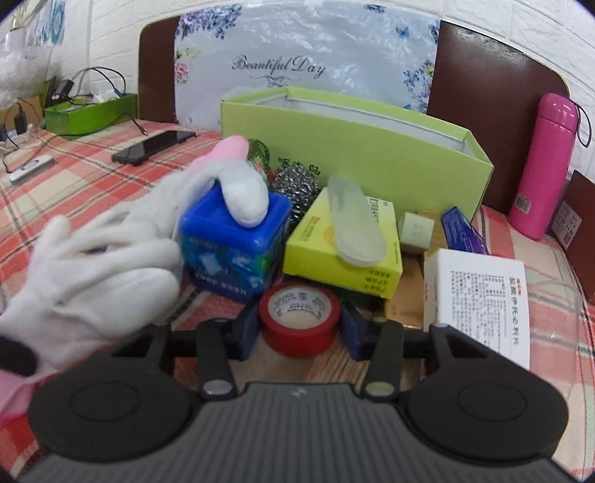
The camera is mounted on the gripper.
**Compute the depth of the spot at x=423, y=39 in camera coordinates. Report lengths in inches.**
10.7 inches.

**is the camera less than 3 inches away from the spot at x=184, y=288
Answer yes or no.**
No.

**Distance of the spot at x=466, y=171 from the lens? Report lengths in inches.**
7.9 inches.

